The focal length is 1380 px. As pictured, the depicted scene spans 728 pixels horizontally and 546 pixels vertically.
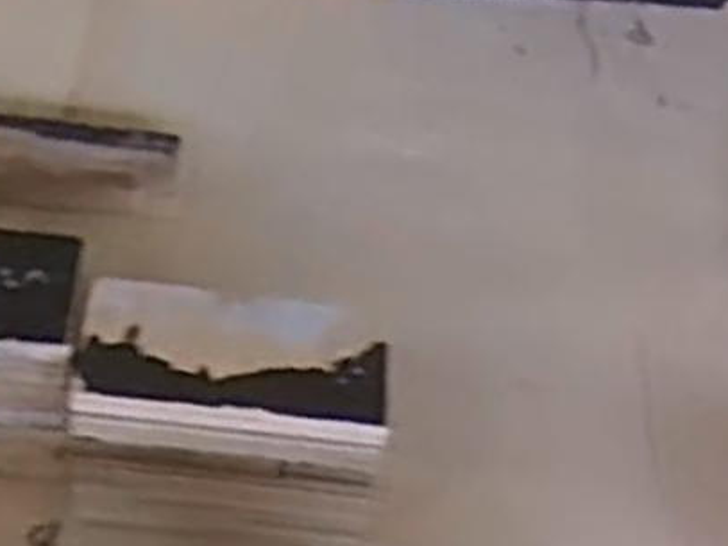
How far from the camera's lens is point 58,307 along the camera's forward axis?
0.53 m

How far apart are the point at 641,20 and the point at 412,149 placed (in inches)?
7.64

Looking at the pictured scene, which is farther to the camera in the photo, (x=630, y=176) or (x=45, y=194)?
(x=630, y=176)

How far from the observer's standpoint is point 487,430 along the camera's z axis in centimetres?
62.4

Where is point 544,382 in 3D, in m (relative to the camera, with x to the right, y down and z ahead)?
(0.084, 0.051, 0.649)

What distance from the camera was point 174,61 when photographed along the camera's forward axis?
2.523 ft

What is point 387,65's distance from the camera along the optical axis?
798mm

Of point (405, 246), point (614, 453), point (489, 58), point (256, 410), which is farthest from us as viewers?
point (489, 58)

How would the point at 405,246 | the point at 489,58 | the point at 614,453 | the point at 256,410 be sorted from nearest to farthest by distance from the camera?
the point at 256,410 → the point at 614,453 → the point at 405,246 → the point at 489,58

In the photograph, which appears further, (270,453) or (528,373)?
(528,373)

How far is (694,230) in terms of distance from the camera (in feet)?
2.37

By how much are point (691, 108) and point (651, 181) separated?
0.237 ft

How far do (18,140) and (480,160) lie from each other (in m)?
0.24

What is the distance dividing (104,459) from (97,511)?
0.096ft

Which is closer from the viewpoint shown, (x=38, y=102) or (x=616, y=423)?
(x=616, y=423)

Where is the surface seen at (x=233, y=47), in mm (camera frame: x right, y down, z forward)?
(-75, -129, 786)

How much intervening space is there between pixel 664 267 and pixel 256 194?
208 mm

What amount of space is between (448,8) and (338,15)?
7.0 cm

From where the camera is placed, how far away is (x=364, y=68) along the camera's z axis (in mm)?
791

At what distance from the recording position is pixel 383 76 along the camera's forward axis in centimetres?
78.9

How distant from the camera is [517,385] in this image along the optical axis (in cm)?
64.4

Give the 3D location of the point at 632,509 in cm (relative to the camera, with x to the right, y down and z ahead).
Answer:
(11.6, 10.3, 60.7)

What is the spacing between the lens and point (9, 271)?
1.749ft
